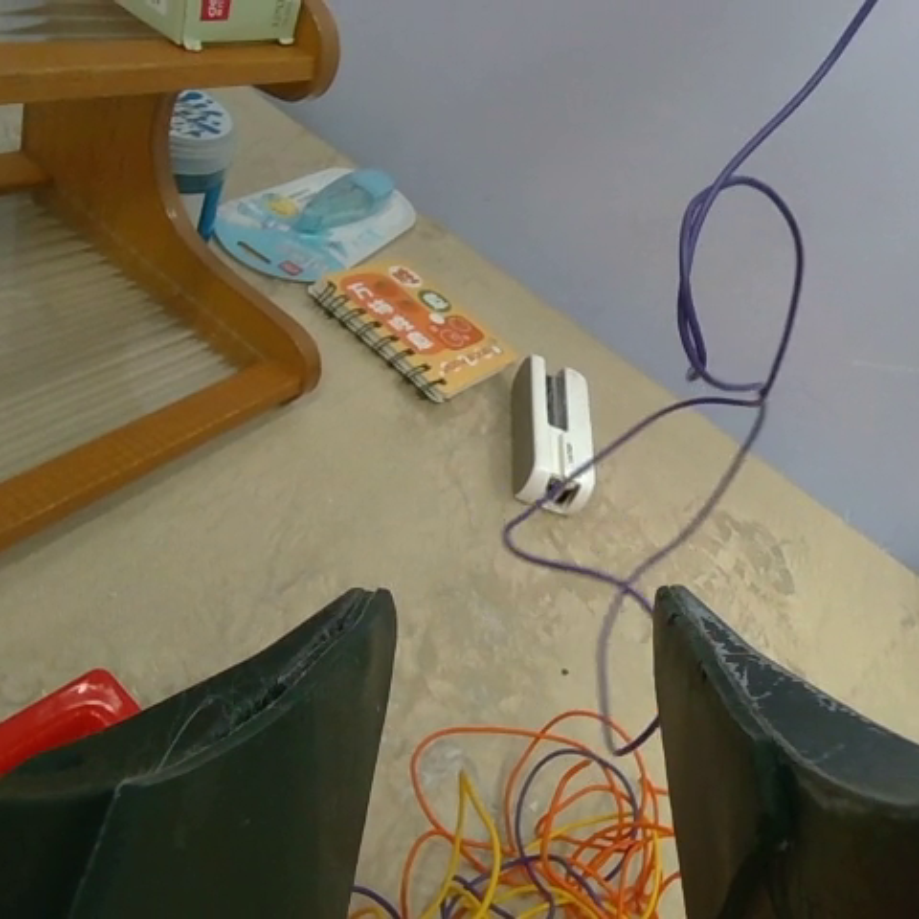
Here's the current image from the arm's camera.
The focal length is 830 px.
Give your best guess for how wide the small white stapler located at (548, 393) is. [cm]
About 4.4 centimeters, judging by the image.
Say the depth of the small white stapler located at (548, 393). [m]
It's 0.479 meters away.
